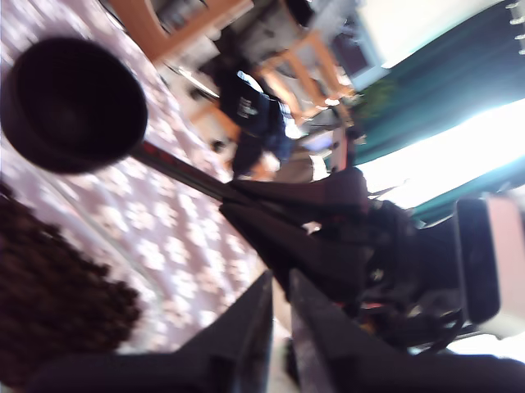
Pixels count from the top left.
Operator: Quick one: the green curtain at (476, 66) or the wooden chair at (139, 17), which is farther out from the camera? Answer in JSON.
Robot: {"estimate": "green curtain"}
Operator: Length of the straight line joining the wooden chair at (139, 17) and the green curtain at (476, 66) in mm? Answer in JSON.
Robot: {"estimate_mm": 3316}
